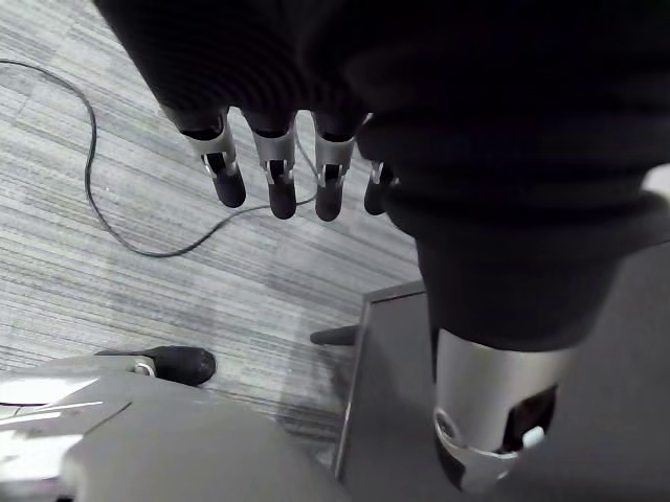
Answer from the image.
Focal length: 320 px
The depth of the surface at (281, 439) is 13.5 cm.
The surface at (616, 413) appears at a camera distance of 16.8 cm.
The estimated depth of the surface at (635, 45) from the camera is 3.1 cm.
